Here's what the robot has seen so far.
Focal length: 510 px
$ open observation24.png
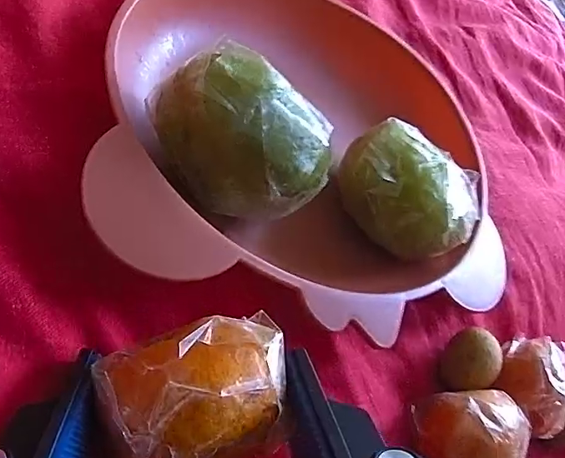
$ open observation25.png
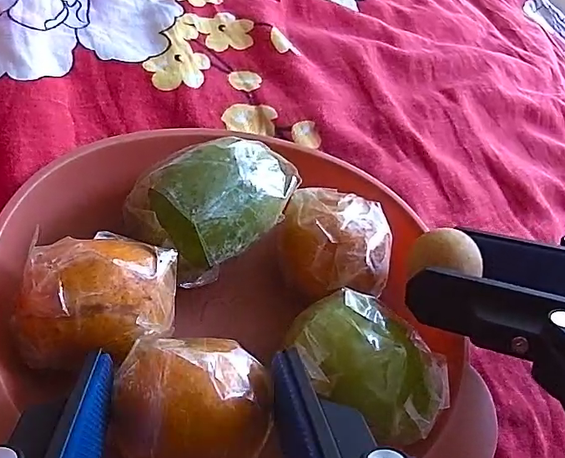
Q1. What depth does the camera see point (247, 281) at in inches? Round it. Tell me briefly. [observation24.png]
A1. I'd say 6 inches.

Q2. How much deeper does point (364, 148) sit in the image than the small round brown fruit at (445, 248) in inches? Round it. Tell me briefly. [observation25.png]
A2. Point (364, 148) is 3 inches farther back.

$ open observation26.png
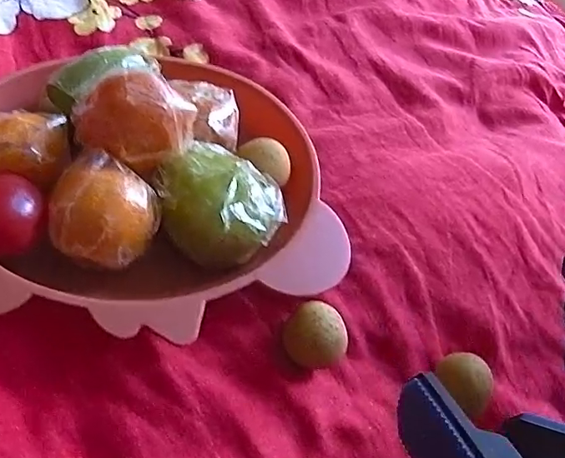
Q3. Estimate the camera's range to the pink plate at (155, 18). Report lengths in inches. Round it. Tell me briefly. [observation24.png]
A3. 6 inches.

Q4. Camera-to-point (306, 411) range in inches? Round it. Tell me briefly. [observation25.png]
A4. It's 4 inches away.

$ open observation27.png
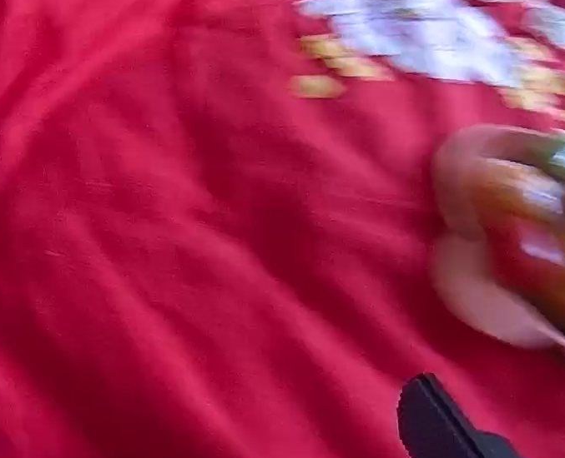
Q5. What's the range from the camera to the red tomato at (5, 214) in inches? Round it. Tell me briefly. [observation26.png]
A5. It's about 6 inches away.

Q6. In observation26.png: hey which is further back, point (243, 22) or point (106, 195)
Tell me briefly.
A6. That's point (243, 22).

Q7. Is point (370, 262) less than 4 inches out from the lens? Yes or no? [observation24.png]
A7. no

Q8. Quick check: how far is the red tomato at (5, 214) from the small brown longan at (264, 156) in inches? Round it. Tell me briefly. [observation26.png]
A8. Roughly 4 inches in a straight line.

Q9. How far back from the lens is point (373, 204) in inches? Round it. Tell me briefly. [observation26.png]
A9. Somewhere near 9 inches.

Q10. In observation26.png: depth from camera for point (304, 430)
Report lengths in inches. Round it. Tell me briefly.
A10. It's about 7 inches away.

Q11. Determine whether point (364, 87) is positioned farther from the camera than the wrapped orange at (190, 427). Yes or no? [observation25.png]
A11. yes

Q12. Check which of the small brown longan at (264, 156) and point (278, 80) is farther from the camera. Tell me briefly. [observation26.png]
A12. I think point (278, 80).

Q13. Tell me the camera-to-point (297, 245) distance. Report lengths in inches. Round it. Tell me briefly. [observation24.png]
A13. 6 inches from the camera.

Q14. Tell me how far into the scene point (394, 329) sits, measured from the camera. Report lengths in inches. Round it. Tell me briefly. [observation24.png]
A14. It's roughly 6 inches from the lens.

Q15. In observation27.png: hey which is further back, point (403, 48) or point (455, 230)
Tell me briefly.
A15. Point (403, 48) lies farther out.

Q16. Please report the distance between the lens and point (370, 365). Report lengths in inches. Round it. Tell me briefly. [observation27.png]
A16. About 6 inches.

